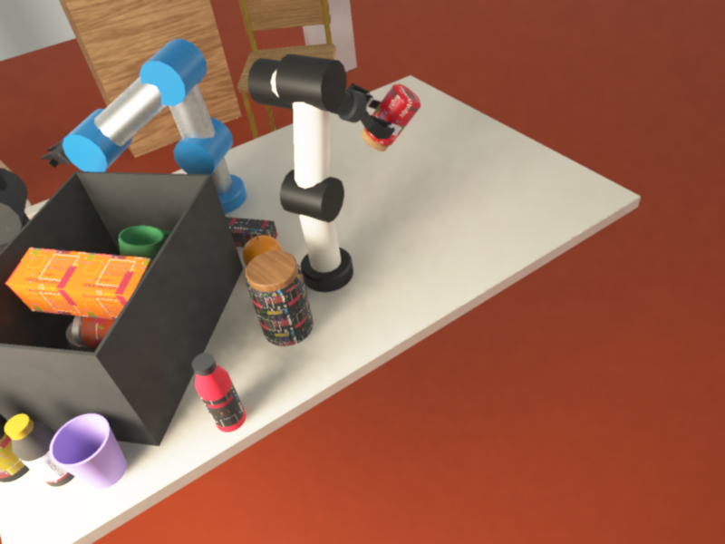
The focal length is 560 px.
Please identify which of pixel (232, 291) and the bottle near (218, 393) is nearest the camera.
That would be the bottle near (218, 393).
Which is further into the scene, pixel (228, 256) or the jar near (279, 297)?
Pixel (228, 256) is further away.
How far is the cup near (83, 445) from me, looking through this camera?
Approximately 31.3 inches.
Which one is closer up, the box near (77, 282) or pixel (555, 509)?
The box near (77, 282), by the look of it.
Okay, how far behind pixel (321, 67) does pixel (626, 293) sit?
Roughly 49.4 inches farther from the camera.
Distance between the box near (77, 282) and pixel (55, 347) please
They're about 9.0 inches apart.
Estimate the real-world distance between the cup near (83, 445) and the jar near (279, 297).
Somewhere around 13.6 inches.
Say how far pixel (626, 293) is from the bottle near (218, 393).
My estimate is 68.1 inches.
